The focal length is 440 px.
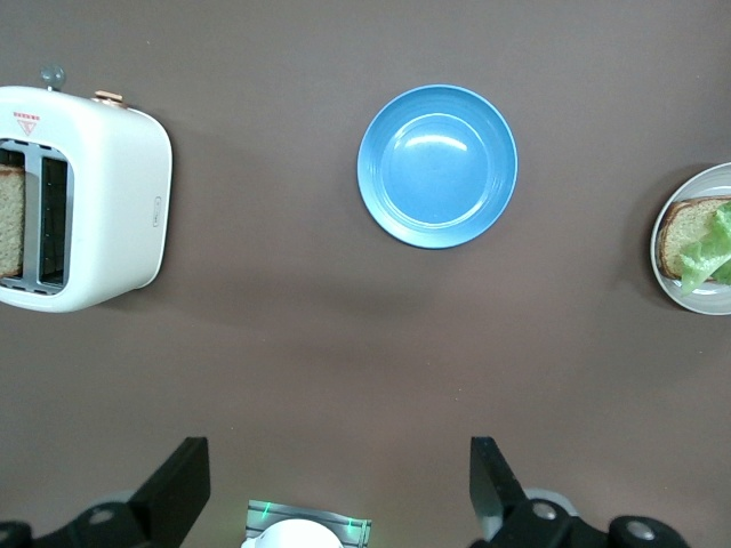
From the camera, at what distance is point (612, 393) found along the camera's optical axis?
0.638m

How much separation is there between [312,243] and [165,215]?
0.645 feet

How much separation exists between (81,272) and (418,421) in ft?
1.559

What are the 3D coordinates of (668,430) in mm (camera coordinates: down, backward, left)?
(225, -648, -442)

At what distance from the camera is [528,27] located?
538 millimetres

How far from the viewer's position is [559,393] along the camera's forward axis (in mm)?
640

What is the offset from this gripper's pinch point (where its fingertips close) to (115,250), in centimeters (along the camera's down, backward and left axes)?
(-9.4, -31.9, 26.9)

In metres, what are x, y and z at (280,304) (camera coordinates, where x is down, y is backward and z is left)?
(0.036, -0.622, 0.125)

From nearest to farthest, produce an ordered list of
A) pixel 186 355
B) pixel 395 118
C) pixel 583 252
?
pixel 395 118 → pixel 583 252 → pixel 186 355

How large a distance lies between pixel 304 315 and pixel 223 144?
0.253m

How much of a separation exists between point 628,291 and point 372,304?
0.353 m

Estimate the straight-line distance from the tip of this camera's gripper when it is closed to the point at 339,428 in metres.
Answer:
0.525

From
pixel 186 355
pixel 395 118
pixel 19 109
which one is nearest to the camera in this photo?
pixel 19 109

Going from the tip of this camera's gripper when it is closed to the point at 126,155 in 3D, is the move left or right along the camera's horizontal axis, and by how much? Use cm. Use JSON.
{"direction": "left", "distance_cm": 25.1}

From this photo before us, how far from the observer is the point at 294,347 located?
2.085 feet

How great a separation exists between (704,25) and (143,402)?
90.2 cm

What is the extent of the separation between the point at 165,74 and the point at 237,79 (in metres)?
0.093

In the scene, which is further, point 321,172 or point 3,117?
point 321,172

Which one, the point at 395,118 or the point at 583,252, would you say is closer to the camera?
the point at 395,118

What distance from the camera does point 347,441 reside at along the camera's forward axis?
2.185 feet

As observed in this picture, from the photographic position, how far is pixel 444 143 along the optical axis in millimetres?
563

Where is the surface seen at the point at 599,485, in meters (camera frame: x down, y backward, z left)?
(0.317, -0.671, -0.351)

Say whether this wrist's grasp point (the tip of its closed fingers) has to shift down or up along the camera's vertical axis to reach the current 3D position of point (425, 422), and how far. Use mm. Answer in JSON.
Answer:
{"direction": "down", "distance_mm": 152}

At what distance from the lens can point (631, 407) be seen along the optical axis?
0.642 m

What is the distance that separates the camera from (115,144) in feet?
1.488

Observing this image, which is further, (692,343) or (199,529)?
(199,529)

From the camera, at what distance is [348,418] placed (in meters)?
0.658
